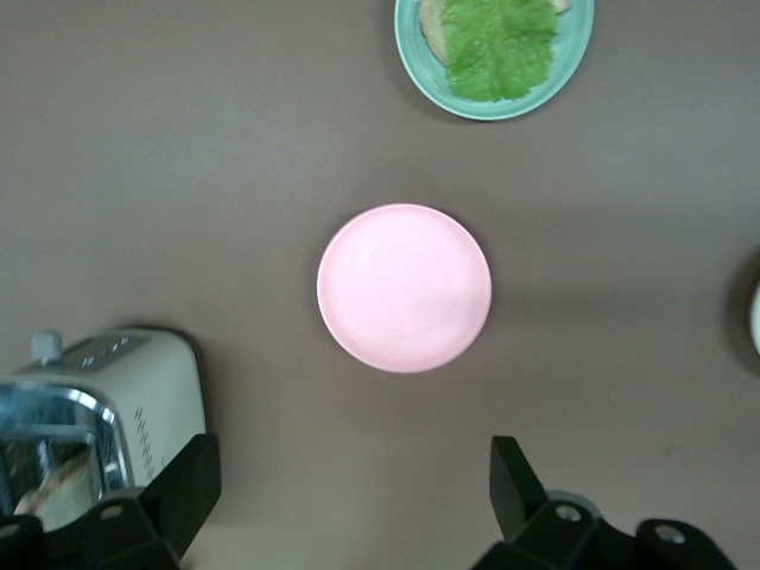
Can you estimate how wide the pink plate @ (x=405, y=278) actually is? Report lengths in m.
0.202 meters.
